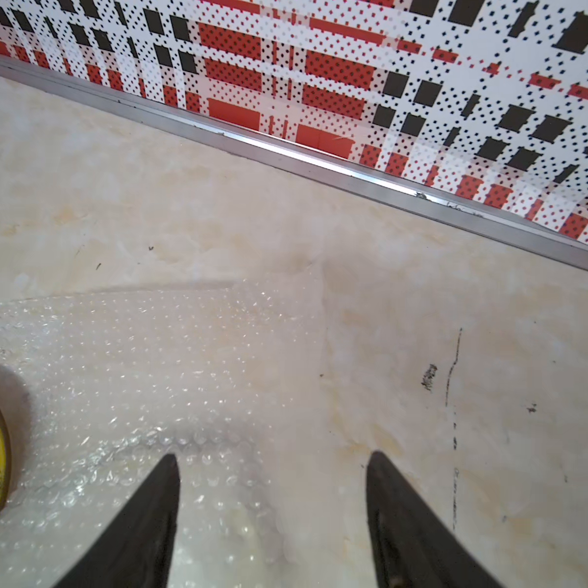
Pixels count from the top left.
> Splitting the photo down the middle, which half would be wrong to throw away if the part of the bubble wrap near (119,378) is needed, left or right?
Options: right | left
left
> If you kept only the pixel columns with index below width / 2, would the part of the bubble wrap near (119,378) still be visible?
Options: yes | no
yes
